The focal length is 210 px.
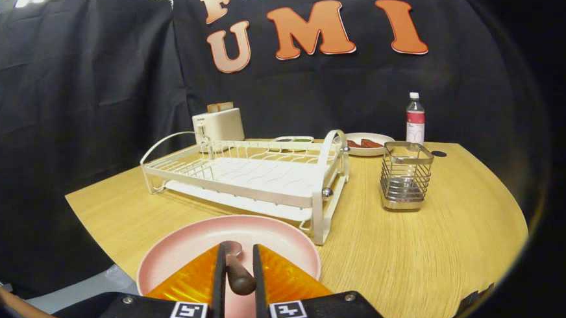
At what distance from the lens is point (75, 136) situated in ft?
1.972

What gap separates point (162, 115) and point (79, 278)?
1.264 m

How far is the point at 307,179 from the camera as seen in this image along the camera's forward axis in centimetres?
41.9

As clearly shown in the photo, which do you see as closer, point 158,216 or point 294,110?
point 158,216

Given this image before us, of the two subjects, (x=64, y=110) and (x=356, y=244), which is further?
(x=64, y=110)

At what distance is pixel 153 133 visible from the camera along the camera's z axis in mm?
960

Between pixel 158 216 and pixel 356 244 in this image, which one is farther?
pixel 158 216

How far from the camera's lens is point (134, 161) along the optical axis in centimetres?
88.5

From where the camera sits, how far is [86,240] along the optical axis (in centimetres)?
65.9

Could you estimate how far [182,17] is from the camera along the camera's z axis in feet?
2.872

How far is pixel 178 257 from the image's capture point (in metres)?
0.217

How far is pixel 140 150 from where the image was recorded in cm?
90.7

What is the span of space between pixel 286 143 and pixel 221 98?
0.687 m

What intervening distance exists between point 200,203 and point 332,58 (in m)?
0.747

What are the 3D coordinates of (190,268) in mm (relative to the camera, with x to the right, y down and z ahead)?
(-51, 75, 102)

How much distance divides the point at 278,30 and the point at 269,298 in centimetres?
97.7

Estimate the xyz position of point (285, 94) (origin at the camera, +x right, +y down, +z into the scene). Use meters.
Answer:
(0.019, -0.314, 0.873)

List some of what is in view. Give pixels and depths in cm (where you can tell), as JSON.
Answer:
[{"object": "small square metal wire basket", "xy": [405, 175]}, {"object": "light wooden desk", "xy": [400, 256], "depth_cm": 20.7}, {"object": "clear bottle", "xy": [415, 121]}, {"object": "cream toaster", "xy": [219, 123], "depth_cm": 67.4}, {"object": "round pale pink plate", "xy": [184, 251], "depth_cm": 22.9}, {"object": "white wire dish rack", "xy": [247, 172]}]
